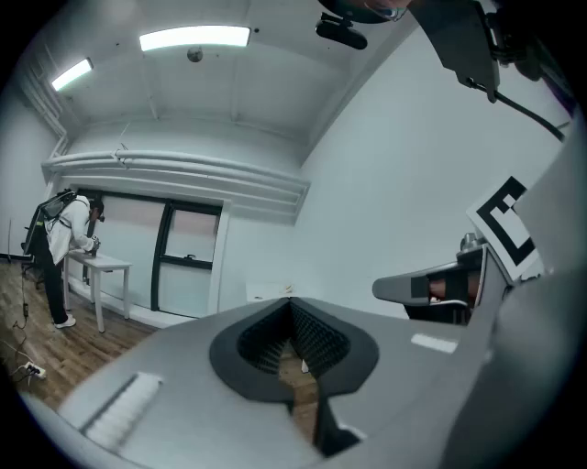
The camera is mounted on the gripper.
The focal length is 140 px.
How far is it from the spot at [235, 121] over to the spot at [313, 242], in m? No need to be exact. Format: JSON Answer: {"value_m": 2.54}
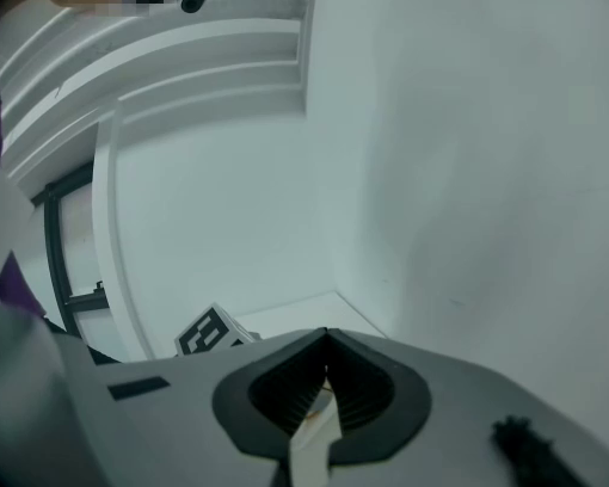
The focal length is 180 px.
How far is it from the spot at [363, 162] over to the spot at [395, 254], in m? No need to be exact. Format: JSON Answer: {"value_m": 0.23}
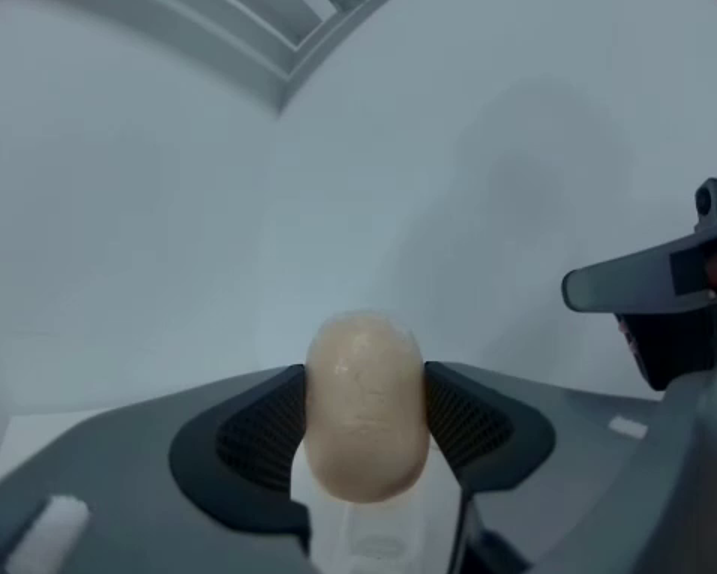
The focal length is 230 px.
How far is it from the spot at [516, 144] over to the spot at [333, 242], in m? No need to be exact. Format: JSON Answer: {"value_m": 0.41}
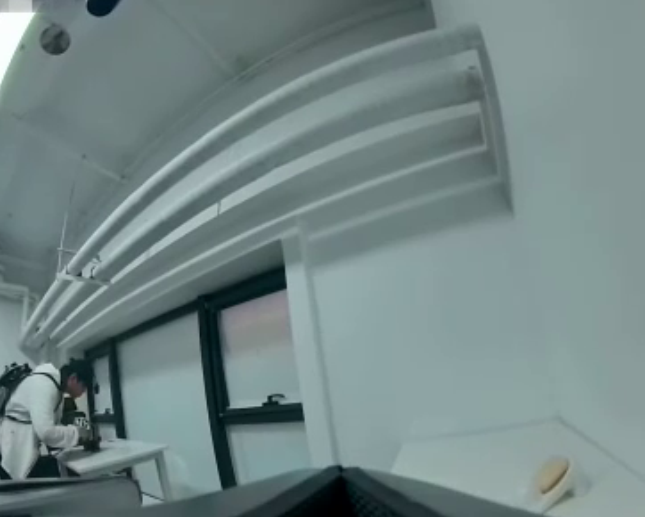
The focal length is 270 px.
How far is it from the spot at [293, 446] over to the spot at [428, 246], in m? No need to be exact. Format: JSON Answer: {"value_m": 1.32}
